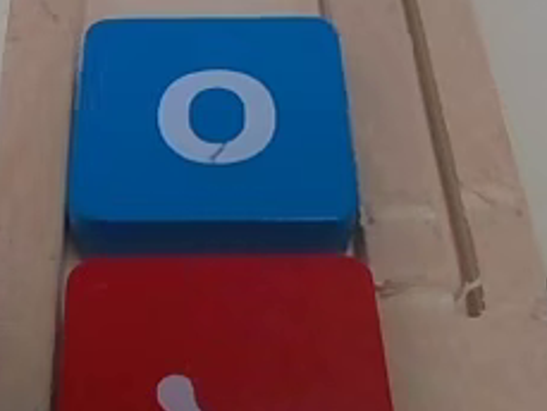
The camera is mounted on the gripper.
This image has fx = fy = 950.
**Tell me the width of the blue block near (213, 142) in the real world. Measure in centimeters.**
Roughly 3.0 centimeters.

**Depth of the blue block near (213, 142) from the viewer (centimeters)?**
About 10.2 centimeters from the camera.

